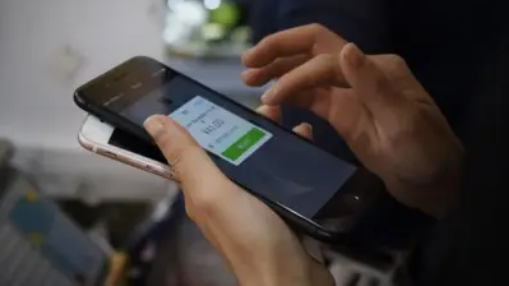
What distance is the black smartphone seen at (240, 146) from the camera at? Tell me briefly. Answer: Close to 57.0 centimeters.
What distance is the point at (302, 187) from the camera at? Tell me briefly. Answer: Close to 56.4 centimeters.
What distance is the point at (137, 69) from the camera at? Tell me briefly. Answer: Close to 60.1 centimeters.
What distance is the point at (486, 119) from the camera at? Tell me briefly. Answer: Close to 45.8 centimeters.
What distance is the point at (347, 27) from the camera at? Tell me briefly. Answer: Close to 65.3 centimeters.
